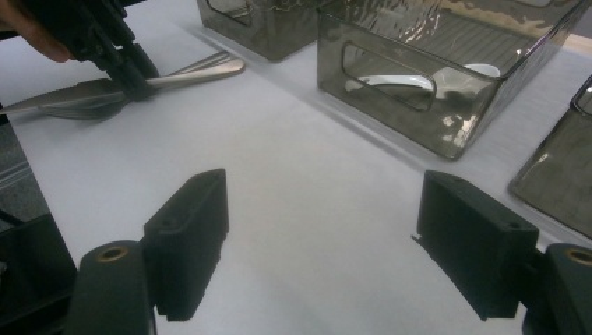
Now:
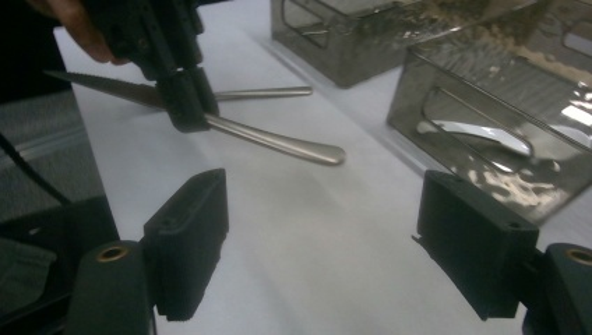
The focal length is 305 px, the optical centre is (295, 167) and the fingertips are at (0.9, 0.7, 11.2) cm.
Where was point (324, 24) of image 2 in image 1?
[247, 3]
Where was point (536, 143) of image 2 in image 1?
[450, 83]
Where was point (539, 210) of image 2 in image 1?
[459, 142]
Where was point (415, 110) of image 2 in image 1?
[339, 70]
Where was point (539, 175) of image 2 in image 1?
[458, 111]
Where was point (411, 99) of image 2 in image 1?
[334, 60]
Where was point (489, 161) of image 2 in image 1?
[414, 107]
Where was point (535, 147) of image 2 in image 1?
[449, 87]
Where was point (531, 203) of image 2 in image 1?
[451, 137]
